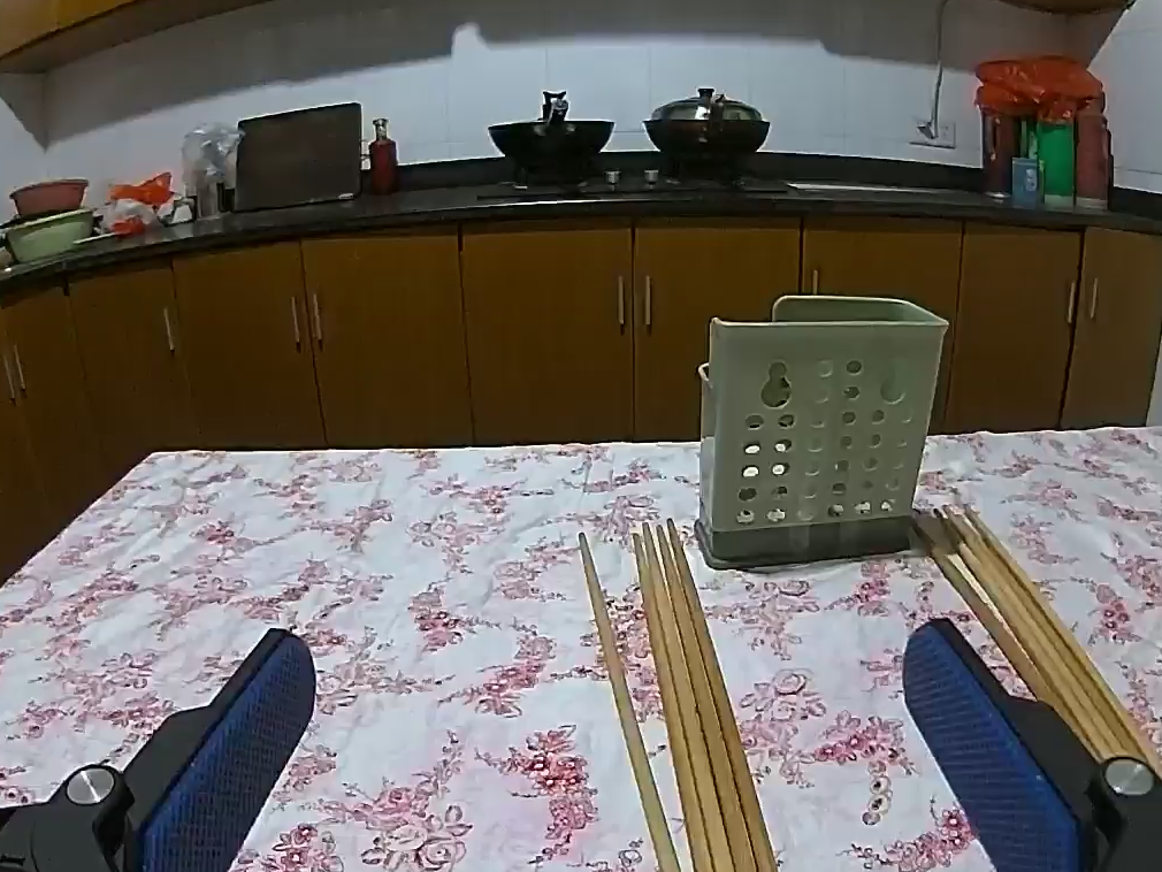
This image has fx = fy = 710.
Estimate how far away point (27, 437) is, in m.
1.352
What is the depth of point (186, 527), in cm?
44.1
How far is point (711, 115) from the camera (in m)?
1.596
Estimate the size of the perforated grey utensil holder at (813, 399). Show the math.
Physical span ≈ 15.9 cm
Edge pixels: (818, 560), (825, 296)
Span in pixels = √((825 - 818)² + (560 - 296)²) = 264 px
